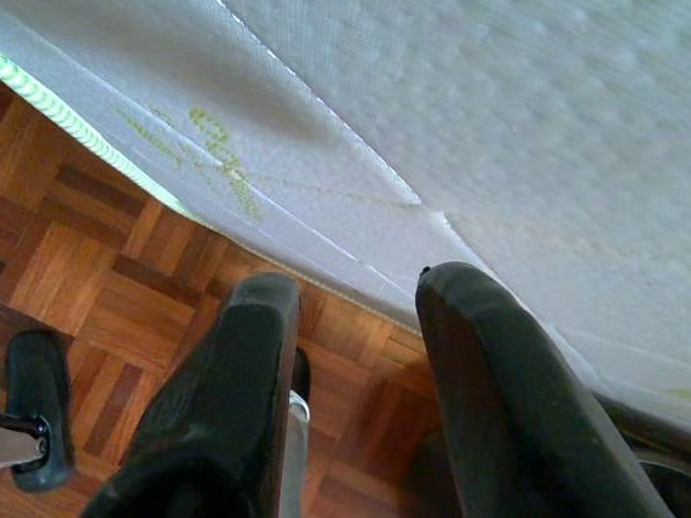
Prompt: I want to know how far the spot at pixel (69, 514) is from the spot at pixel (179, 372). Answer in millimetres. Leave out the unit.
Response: 775

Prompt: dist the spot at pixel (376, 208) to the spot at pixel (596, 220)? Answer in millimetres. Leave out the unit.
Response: 85

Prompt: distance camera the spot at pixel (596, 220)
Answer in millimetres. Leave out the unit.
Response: 115

